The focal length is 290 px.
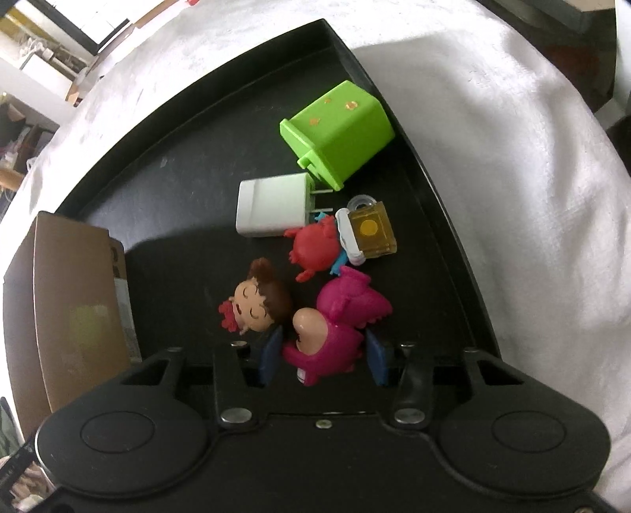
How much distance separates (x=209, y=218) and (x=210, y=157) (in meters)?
0.06

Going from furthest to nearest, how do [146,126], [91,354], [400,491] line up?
[146,126] > [91,354] > [400,491]

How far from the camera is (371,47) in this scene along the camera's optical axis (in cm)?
20.4

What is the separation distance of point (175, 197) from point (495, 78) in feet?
0.89

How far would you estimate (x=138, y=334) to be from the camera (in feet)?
0.68

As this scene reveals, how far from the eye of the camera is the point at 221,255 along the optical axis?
197mm

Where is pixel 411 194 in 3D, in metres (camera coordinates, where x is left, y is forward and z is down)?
(-0.052, 0.167, -0.040)

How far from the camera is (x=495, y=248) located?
0.14 meters

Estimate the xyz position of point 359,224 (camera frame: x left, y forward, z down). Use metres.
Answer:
(-0.019, 0.154, -0.019)

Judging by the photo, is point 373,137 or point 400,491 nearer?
point 400,491

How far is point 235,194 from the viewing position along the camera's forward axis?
0.668 ft

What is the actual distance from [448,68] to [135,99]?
41.2 centimetres

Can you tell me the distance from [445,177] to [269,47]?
17.7cm

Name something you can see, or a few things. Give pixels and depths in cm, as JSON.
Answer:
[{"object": "black tray", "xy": [197, 165], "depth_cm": 22.2}, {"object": "magenta figurine", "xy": [339, 327], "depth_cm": 12.6}]

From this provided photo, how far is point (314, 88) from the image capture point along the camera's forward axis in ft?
0.67

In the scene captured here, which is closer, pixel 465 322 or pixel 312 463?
pixel 312 463

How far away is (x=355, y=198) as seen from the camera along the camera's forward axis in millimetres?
163

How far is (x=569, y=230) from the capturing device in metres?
0.13
